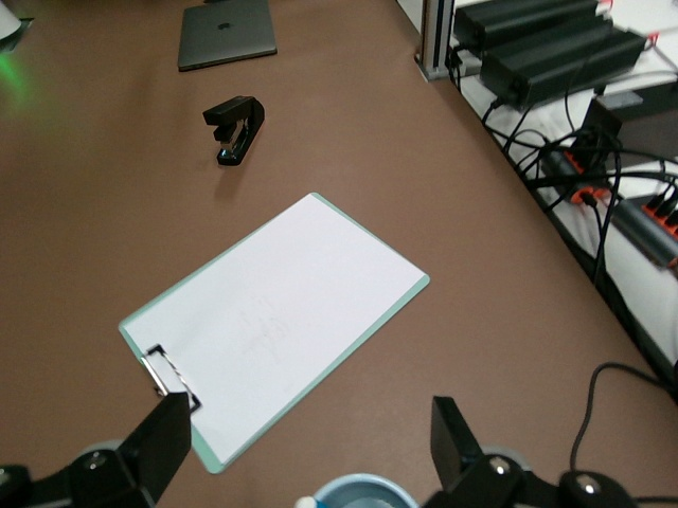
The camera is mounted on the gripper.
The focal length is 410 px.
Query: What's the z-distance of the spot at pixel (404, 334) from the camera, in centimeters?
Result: 44.7
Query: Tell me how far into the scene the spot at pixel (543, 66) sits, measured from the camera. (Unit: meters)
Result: 0.656
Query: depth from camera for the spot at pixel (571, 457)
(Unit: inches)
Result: 14.2
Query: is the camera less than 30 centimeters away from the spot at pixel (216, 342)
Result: no
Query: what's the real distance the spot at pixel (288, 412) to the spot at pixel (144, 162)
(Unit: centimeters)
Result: 49.6
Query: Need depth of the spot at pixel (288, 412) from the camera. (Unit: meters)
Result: 0.407
